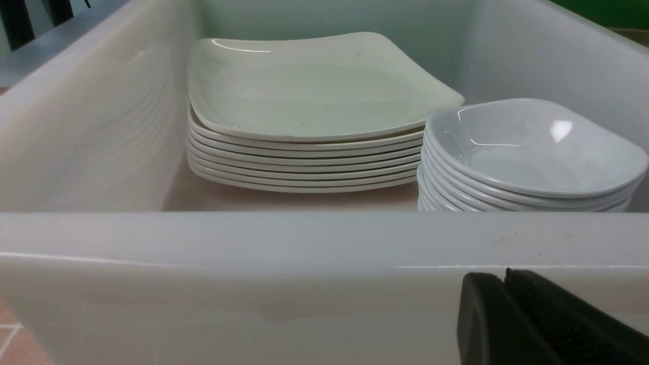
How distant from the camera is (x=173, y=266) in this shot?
5.52 inches

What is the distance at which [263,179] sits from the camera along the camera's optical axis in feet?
1.233

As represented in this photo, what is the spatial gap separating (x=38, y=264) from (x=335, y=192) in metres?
0.289

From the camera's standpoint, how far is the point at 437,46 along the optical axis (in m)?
0.595

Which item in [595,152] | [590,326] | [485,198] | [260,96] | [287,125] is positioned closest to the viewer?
[590,326]

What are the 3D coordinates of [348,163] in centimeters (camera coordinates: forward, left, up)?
(37.7, -1.8, 2.0)

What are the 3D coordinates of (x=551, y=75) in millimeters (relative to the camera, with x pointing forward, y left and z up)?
(410, -200, 101)

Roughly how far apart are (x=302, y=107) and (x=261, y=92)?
0.053m

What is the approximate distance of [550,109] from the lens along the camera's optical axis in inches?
14.12

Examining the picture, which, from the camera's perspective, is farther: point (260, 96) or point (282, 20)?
point (282, 20)

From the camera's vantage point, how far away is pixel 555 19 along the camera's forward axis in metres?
0.404

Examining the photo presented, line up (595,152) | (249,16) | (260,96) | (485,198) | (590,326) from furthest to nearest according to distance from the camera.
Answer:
(249,16) → (260,96) → (595,152) → (485,198) → (590,326)

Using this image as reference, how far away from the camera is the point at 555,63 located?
1.321 ft

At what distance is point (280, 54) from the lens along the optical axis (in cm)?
54.4

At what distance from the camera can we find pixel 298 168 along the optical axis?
37.1 cm

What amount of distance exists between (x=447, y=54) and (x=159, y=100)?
37.6 cm

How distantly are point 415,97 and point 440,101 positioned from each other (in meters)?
0.034

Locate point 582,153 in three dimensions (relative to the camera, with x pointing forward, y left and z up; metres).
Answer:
(0.330, -0.183, 0.025)

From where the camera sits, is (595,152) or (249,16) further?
(249,16)

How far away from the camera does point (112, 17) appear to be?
37.3cm

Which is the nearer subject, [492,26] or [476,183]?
[476,183]

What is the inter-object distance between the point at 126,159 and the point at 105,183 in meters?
0.037

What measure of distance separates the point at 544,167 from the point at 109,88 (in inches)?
12.37
